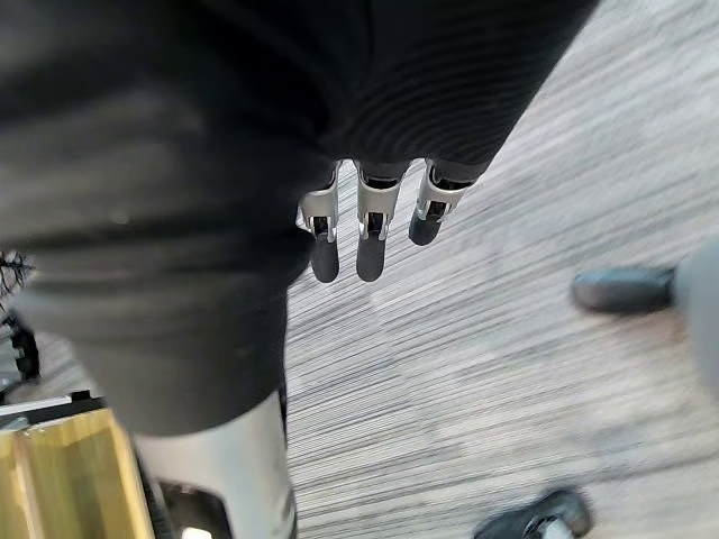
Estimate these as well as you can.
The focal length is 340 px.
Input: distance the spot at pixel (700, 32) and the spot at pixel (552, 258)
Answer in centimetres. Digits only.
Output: 34.2
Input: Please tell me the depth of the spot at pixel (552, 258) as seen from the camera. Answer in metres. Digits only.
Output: 0.491
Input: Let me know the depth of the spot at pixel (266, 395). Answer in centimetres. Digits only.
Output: 6.7
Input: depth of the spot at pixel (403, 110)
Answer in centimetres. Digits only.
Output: 6.1
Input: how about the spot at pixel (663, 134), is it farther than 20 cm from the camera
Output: Yes
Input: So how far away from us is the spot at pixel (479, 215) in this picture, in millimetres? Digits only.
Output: 533
